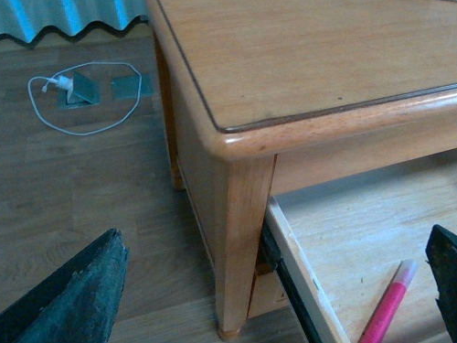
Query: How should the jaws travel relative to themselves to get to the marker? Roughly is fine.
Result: Right: 0.12 m; down: 0.24 m; forward: 0.14 m
